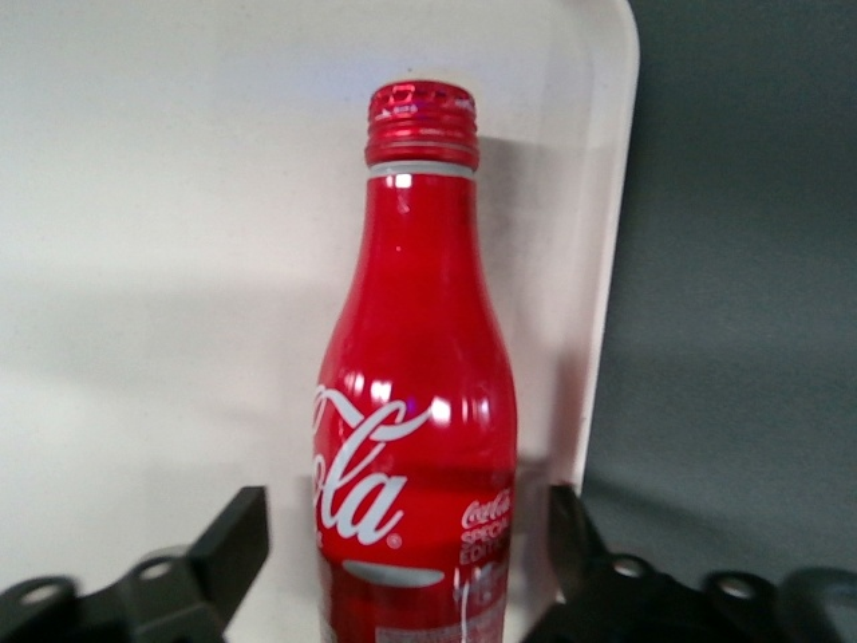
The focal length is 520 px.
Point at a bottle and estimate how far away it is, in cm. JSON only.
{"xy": [418, 375], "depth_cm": 11.9}
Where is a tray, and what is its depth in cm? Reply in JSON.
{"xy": [161, 267], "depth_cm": 17.3}
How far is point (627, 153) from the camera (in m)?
0.160
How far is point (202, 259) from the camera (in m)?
0.172
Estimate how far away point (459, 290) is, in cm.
12.5
